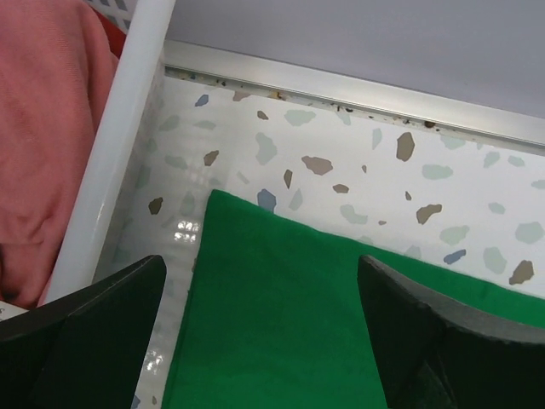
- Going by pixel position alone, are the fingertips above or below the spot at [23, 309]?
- Above
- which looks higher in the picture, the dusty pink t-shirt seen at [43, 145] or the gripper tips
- The dusty pink t-shirt seen at [43, 145]
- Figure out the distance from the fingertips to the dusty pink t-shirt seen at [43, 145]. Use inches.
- Approx. 4.4 inches
